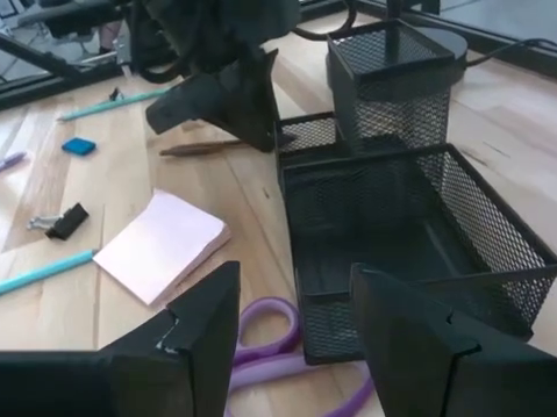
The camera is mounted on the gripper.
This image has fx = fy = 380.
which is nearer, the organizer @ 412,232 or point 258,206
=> organizer @ 412,232
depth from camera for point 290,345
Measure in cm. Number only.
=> 20
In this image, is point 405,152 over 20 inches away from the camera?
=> nope
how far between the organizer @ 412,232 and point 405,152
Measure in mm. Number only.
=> 53
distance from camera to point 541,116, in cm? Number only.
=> 33
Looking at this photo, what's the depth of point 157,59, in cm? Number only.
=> 63
